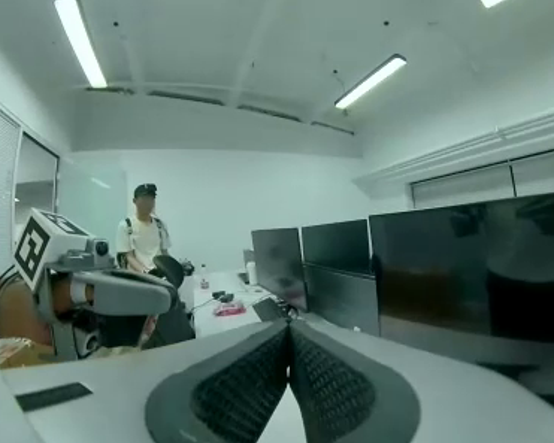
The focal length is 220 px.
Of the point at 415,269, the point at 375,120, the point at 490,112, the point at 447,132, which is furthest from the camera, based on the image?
the point at 375,120

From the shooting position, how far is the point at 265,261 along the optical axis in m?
1.310

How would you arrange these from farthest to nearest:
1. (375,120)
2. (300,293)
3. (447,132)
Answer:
(375,120) > (447,132) > (300,293)

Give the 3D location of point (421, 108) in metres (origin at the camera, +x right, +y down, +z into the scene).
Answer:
(2.338, -1.828, 2.969)

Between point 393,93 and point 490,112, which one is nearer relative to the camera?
point 490,112

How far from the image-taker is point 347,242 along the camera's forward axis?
3.539 feet

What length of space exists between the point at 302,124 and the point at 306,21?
213.3 centimetres

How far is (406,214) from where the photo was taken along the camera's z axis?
1.230 ft

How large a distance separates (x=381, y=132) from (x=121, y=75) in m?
4.595

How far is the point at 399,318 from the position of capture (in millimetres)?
405

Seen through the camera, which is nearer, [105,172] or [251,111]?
[105,172]

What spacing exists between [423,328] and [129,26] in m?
3.333

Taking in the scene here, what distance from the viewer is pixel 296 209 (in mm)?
3792

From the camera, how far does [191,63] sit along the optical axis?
2667 mm

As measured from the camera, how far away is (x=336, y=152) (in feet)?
14.270

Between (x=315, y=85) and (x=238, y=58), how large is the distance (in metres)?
1.372

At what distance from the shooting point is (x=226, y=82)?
3171mm

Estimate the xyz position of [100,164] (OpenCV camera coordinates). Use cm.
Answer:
(-251.2, -77.1, 269.9)

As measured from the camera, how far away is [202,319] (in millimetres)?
1162

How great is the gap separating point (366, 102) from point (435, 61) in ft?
4.871

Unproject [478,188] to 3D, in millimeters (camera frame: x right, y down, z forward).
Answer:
(3112, -474, 2710)

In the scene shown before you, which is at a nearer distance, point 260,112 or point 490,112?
point 490,112

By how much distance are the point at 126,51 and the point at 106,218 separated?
7.130 ft
